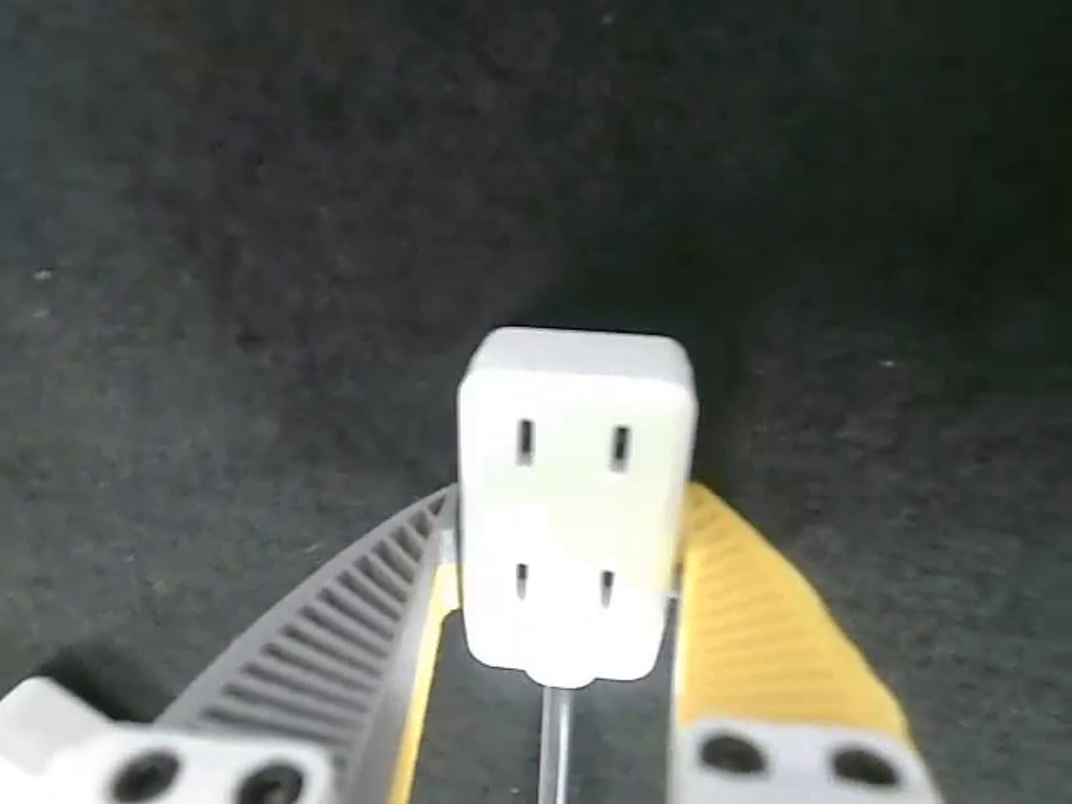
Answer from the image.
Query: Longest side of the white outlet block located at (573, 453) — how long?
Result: 5.6 cm.
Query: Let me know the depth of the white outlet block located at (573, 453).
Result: 10.2 cm.
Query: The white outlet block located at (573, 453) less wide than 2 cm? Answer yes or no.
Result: No.
